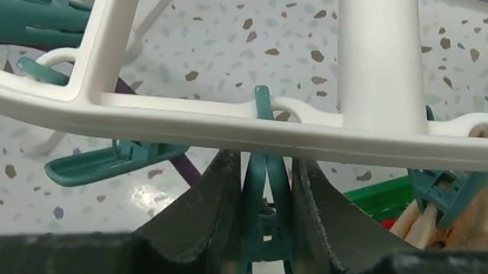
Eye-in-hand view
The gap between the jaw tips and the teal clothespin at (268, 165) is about 23 mm.
